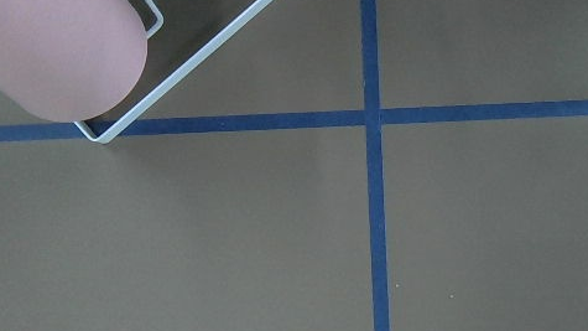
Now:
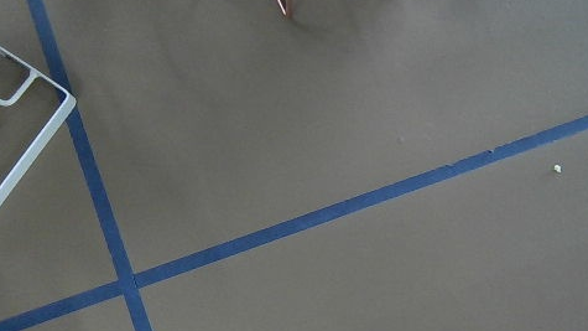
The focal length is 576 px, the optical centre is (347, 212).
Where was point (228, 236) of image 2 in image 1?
[484, 98]
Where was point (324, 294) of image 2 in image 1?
[562, 188]
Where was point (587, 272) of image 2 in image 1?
out of view
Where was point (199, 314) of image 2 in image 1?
[433, 168]
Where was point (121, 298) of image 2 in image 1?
[363, 128]
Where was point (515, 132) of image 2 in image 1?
out of view
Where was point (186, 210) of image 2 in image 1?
[450, 59]
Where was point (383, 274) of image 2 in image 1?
out of view
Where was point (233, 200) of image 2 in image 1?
[500, 63]
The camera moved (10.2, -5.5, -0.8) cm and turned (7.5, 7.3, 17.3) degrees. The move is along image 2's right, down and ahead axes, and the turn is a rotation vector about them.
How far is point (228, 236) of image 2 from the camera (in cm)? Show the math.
Same point in image 1: (484, 98)
Lens distortion: small
Corrected for the turn = (484, 98) rotated by (-7.5, -7.3, -17.3) degrees = (380, 152)
Disparity in x = 380 - 228 = 152 px
Pixels from centre = 380 - 347 = 33 px
Depth = (focal length × move right - pixels from centre × move ahead) / disparity = (576 × 10.2 - 33 × (-0.8)) / 152 = (5875.2 - (-26.4)) / 152 = 5901.6 / 152 = 38.8 cm
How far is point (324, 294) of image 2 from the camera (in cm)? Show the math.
Same point in image 1: (562, 188)
Lens distortion: small
Corrected for the turn = (562, 188) rotated by (-7.5, -7.3, -17.3) degrees = (477, 212)
Disparity in x = 477 - 324 = 153 px
Pixels from centre = 477 - 347 = 130 px
Depth = (focal length × move right - pixels from centre × move ahead) / disparity = (576 × 10.2 - 130 × (-0.8)) / 153 = (5875.2 - (-104)) / 153 = 5979.2 / 153 = 39.1 cm
